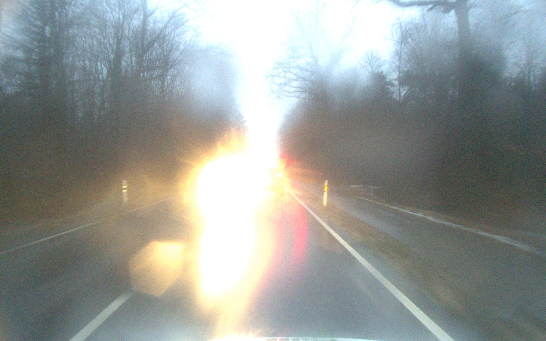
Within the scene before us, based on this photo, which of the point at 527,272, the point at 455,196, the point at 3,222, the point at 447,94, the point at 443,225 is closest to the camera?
the point at 527,272

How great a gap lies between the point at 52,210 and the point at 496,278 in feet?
65.0

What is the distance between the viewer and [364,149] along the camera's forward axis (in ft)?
177

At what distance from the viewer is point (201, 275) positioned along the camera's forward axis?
665cm

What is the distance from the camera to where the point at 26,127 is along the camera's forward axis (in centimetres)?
2635

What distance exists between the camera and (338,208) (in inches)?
718

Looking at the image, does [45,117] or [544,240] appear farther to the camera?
[45,117]

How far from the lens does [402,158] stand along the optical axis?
1320 inches

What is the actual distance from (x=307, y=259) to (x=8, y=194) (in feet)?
57.9

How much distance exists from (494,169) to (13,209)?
20.6m

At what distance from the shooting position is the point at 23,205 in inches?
750

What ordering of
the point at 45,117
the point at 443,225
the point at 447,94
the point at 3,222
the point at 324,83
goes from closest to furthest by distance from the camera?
the point at 443,225 → the point at 3,222 → the point at 447,94 → the point at 45,117 → the point at 324,83

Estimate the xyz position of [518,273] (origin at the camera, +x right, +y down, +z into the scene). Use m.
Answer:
(3.88, 1.62, 7.39)

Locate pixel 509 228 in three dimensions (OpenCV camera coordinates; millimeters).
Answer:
(6970, 1723, 13772)

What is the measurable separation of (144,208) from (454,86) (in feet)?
48.2

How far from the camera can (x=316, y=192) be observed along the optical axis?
1924cm

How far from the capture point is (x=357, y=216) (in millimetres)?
14705

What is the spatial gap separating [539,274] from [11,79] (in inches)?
1006

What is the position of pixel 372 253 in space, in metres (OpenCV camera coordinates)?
(1.85, 1.58, 8.91)

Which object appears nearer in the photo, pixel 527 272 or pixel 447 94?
pixel 527 272

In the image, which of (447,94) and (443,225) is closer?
(443,225)

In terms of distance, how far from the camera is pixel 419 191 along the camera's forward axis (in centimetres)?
3023

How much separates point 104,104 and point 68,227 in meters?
24.1
